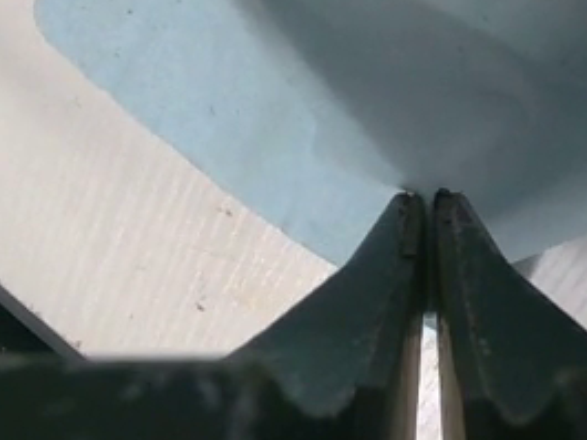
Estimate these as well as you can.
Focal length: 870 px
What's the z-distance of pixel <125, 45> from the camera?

about 8.2 inches

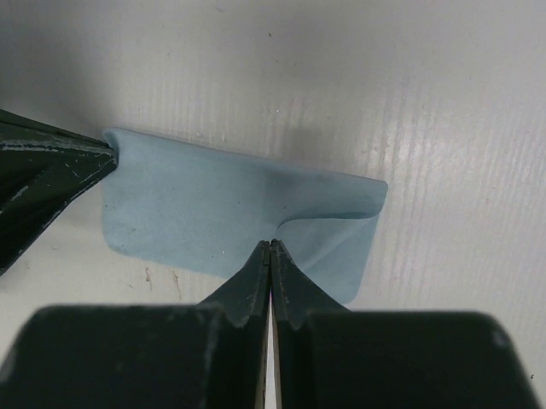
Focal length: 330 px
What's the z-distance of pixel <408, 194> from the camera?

about 6.0 inches

